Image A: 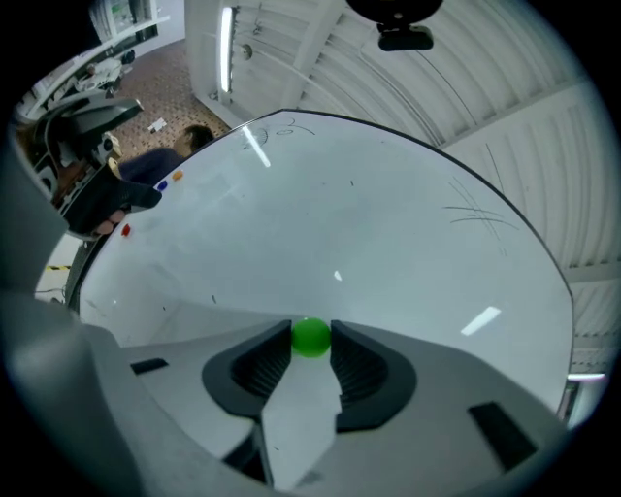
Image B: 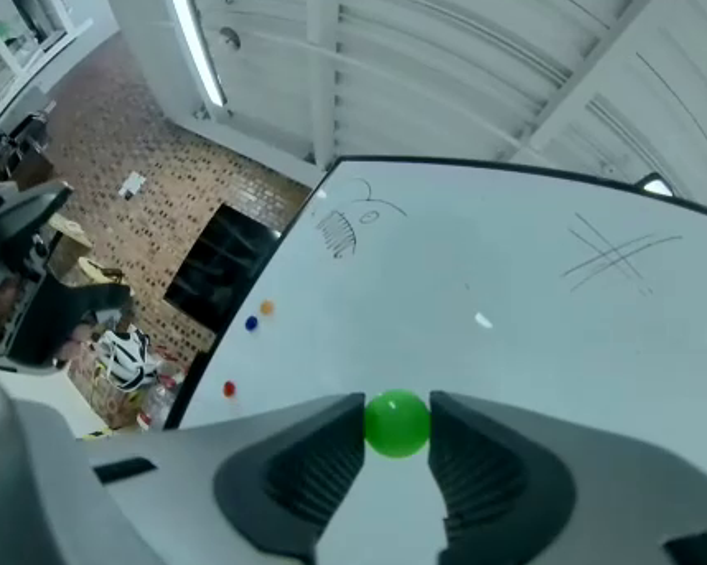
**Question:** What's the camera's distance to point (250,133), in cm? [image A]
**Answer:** 30.4 centimeters

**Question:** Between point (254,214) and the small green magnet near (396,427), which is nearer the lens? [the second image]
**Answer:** the small green magnet near (396,427)

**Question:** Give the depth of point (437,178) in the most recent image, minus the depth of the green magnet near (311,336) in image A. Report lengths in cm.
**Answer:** 33.0 centimeters

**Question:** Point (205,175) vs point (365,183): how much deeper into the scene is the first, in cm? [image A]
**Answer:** 4.5 centimeters

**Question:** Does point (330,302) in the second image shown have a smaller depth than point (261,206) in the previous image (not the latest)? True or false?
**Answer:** false

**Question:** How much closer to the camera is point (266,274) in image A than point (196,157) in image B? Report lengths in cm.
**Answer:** 225.5 centimeters

